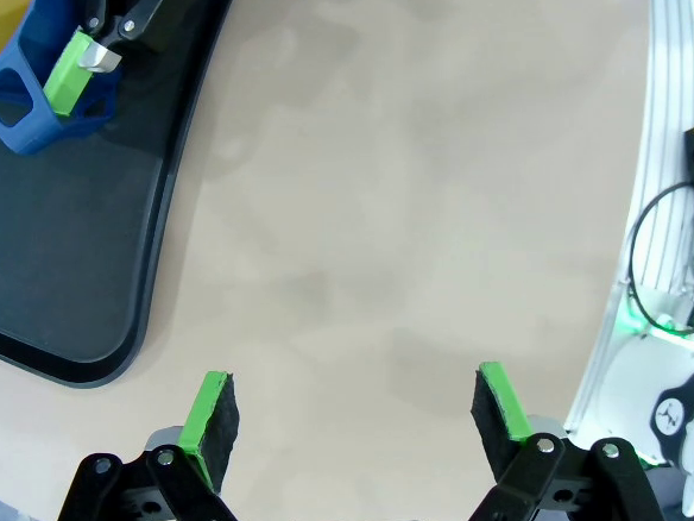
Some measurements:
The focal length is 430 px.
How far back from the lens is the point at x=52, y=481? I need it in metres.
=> About 0.253 m.
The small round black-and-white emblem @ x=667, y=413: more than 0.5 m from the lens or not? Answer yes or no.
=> No.
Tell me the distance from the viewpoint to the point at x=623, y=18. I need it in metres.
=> About 0.260 m.
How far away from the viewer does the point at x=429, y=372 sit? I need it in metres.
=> About 0.274 m.
